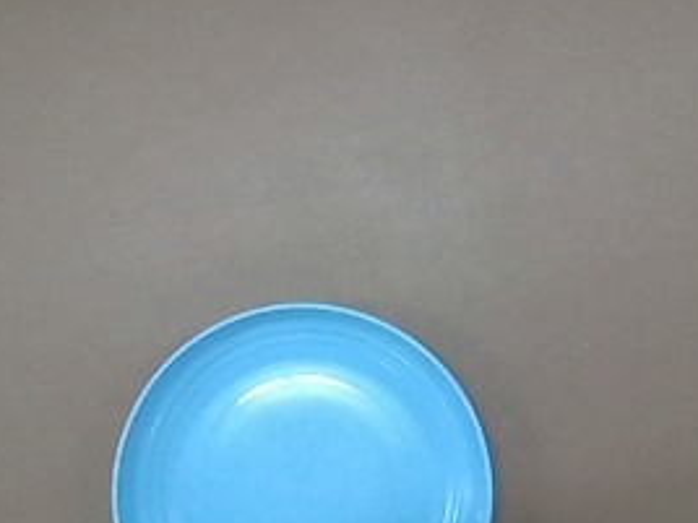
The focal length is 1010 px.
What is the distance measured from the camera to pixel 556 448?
0.55m

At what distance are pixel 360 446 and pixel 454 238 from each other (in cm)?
12.4

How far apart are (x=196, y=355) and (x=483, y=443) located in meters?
0.16

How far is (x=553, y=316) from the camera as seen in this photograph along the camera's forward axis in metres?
0.55

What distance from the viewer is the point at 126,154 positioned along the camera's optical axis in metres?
0.56

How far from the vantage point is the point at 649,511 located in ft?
1.78

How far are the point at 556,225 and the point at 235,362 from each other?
190 millimetres

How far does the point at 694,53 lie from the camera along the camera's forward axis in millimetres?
558

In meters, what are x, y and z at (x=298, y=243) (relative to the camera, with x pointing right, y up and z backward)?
(-0.028, 0.010, -0.558)

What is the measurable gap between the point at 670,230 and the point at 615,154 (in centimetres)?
5.1

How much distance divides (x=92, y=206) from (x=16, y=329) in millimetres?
79

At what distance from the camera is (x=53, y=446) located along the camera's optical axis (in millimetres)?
553

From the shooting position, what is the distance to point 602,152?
55.6 cm

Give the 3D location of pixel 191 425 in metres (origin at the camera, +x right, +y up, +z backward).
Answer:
(-0.084, -0.088, -0.543)

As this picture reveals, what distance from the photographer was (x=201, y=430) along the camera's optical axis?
544mm

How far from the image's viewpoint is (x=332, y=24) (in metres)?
0.56

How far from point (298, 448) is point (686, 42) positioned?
0.31m

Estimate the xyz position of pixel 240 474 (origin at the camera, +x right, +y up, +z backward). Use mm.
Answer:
(-58, -114, -543)
